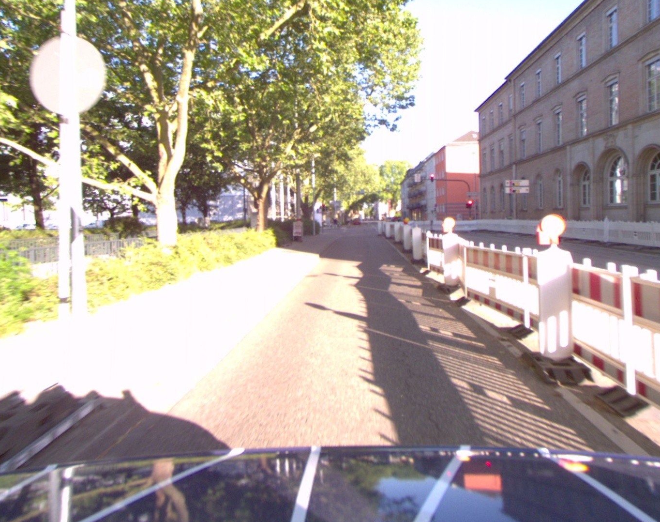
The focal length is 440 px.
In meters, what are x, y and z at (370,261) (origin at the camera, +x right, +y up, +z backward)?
(1.52, 0.02, -16.86)

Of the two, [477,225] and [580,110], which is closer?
[580,110]

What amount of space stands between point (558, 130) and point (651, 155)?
10.2m

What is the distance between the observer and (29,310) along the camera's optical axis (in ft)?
21.4

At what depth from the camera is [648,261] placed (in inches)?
622

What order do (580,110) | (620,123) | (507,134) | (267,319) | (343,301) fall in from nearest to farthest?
(267,319), (343,301), (620,123), (580,110), (507,134)

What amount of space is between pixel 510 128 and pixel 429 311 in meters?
38.1

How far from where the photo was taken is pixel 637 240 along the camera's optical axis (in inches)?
737

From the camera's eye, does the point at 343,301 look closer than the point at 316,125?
Yes

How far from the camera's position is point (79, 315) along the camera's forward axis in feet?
23.1

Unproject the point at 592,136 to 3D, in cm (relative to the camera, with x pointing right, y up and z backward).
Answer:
(1510, 720, -2526)

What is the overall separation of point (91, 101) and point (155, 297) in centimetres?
658

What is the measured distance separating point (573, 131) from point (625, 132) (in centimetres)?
569

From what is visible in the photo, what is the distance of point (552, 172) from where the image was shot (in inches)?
1234

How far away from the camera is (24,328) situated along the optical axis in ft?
20.0

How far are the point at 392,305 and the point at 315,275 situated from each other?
5.34 meters

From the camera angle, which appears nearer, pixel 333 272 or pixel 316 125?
pixel 333 272

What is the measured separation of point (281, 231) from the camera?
2358cm

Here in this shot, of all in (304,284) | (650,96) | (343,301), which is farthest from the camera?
(650,96)

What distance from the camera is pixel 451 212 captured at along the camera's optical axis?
67743mm

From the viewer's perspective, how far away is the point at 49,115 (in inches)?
121

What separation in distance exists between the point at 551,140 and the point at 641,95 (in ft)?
33.1

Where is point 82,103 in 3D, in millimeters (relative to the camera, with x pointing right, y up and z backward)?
(-1807, 1154, -3085)
